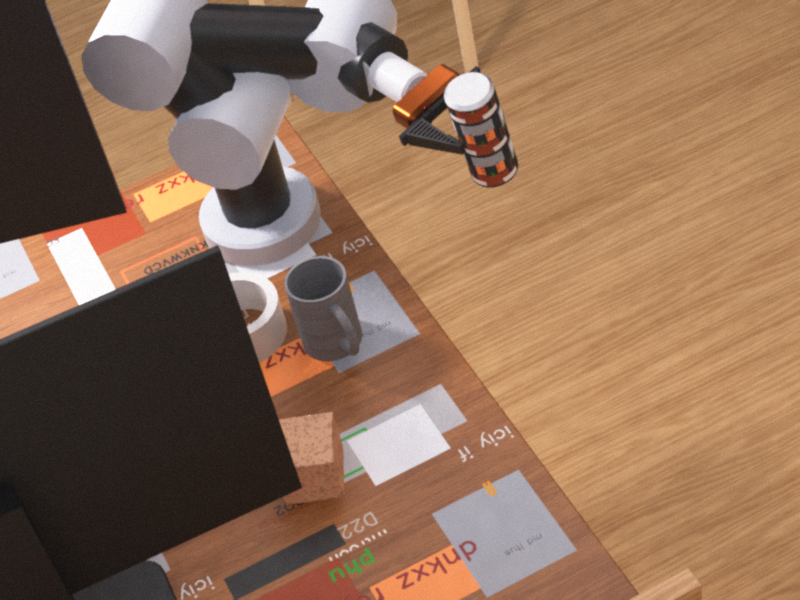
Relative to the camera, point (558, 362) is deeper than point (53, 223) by 1.0 m.
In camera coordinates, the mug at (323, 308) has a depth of 1.8 m.
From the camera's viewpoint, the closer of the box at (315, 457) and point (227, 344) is point (227, 344).
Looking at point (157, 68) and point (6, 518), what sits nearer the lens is point (6, 518).
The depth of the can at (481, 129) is 1.8 m.
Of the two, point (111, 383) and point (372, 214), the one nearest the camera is point (111, 383).
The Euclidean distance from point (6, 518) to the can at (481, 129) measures 0.7 m.
